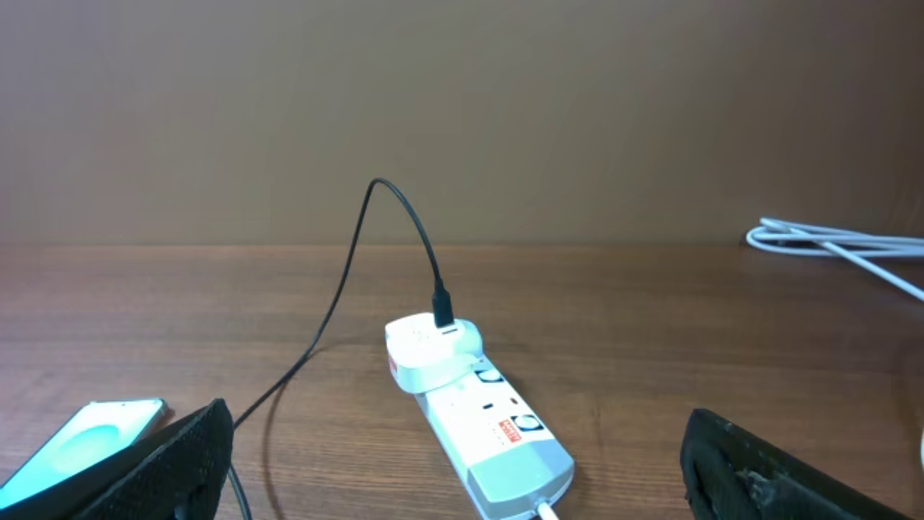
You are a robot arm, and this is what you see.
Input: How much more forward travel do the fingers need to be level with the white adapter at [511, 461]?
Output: approximately 13.6 cm
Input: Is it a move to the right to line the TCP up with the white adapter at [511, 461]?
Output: yep
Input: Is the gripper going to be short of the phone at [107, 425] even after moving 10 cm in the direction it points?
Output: yep
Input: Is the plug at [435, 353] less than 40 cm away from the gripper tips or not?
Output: yep
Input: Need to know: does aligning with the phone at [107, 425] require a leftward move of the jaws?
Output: yep
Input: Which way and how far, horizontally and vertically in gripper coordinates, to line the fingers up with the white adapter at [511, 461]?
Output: right by 3.2 cm and down by 15.9 cm
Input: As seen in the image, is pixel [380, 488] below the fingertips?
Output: yep
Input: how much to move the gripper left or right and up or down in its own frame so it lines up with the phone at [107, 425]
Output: left by 26.4 cm and down by 18.7 cm
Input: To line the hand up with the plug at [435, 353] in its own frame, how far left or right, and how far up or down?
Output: left by 1.7 cm and down by 13.0 cm
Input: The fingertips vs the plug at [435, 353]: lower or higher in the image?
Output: lower
